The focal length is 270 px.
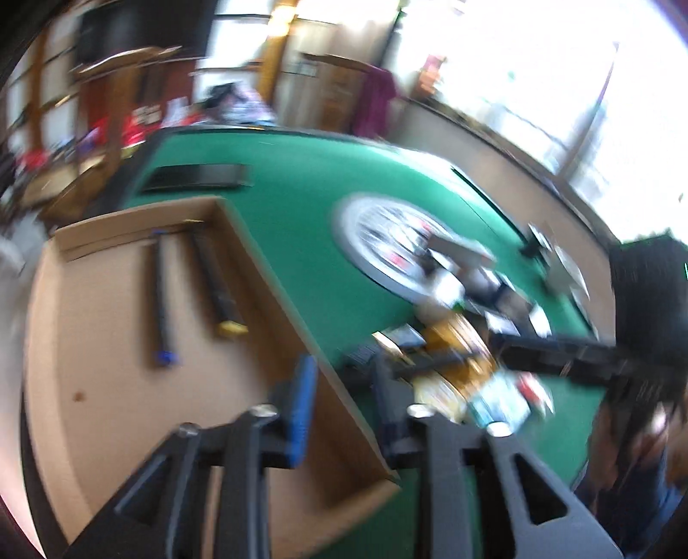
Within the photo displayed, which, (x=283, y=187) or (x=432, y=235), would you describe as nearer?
(x=432, y=235)

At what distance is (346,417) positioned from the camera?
0.14 meters

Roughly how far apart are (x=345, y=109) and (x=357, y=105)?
0.06 m

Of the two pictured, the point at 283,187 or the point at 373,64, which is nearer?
the point at 283,187

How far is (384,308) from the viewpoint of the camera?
258 millimetres

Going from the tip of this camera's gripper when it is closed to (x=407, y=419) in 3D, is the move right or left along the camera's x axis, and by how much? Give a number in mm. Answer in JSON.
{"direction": "right", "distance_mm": 20}

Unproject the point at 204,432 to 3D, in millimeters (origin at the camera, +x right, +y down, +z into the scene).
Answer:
(-43, 45, 66)

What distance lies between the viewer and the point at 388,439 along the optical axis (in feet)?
0.21

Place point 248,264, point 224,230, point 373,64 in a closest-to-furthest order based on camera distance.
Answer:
point 248,264 < point 224,230 < point 373,64

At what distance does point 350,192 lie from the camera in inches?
15.74

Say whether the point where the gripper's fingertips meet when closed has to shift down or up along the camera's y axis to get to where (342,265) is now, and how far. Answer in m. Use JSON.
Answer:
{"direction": "up", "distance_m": 0.060}

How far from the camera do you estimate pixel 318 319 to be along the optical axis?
0.749 ft

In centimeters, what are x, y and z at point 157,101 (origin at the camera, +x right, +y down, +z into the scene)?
(-140.1, -143.4, 124.1)

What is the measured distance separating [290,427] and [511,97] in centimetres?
195.3

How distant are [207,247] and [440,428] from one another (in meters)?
0.25

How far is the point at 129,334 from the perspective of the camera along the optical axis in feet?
0.50

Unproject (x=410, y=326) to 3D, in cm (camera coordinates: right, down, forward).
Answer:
(6.7, 3.5, 25.2)

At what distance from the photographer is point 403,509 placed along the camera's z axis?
0.14 m

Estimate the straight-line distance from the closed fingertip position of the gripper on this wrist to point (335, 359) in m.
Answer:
0.08

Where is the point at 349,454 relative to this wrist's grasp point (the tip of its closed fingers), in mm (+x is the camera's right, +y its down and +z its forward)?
(5, 70, 15)

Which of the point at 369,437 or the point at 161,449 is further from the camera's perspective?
the point at 369,437

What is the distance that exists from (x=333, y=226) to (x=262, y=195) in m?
0.11

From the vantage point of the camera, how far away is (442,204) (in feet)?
1.60

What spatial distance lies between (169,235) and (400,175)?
0.46 metres

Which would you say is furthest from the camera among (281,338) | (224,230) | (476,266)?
(476,266)

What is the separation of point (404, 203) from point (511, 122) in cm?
153.9

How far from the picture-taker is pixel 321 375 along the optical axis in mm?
156
